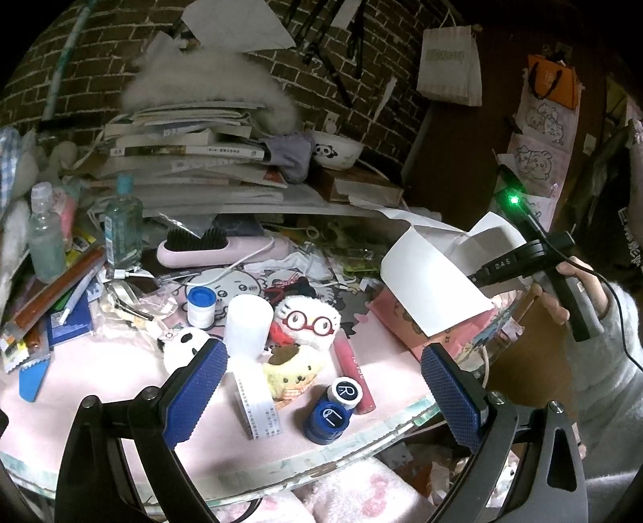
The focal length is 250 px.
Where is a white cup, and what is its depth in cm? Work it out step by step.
Position in the image: (246, 322)
Opposite edges: (225, 322), (269, 330)
Size in pixels = √((269 − 225)² + (330 − 322)²) = 45 px
True size ≈ 3.7 cm
Distance from the camera = focal length × true size ÷ size in pixels = 250 × 3.7 ÷ 45 = 20.6 cm
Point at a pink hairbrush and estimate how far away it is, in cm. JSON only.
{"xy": [217, 250], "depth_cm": 29.6}
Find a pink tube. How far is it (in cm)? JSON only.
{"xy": [353, 370], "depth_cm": 23.3}
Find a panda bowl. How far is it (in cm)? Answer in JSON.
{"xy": [335, 151], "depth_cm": 40.0}
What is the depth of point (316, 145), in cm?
40.4
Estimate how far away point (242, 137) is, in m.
0.369
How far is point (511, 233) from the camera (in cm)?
31.9
